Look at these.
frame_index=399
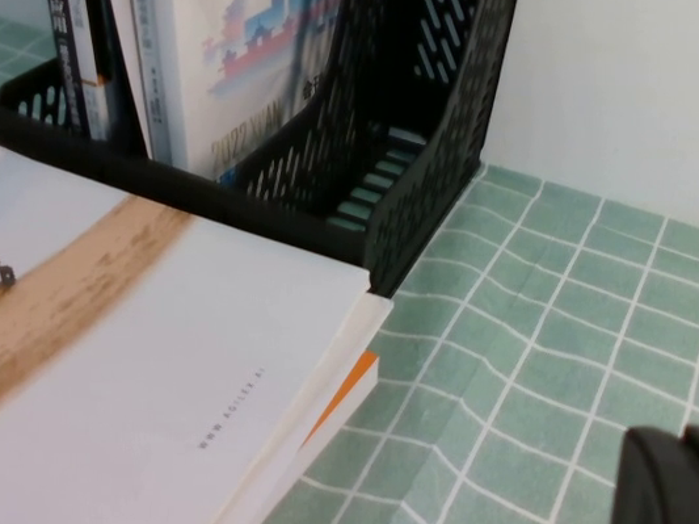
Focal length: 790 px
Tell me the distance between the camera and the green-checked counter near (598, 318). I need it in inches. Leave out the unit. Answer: 19.9
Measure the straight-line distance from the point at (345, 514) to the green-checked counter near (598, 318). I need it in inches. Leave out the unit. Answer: 8.8
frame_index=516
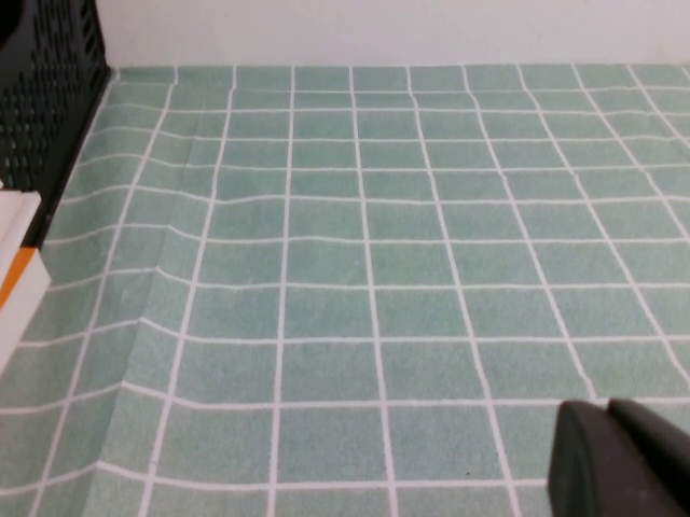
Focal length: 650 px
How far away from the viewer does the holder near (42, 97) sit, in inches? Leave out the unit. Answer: 14.8
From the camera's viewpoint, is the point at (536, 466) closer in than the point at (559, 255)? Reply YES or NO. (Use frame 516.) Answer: YES
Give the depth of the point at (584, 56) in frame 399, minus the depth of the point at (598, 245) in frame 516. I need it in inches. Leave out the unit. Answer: 7.1
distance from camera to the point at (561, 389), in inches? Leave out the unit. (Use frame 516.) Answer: 11.8
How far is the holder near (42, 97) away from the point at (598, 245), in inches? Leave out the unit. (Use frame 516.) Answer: 13.0
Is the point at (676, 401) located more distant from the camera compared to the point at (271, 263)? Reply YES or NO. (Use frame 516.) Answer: NO
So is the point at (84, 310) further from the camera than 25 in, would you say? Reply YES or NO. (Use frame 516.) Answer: NO
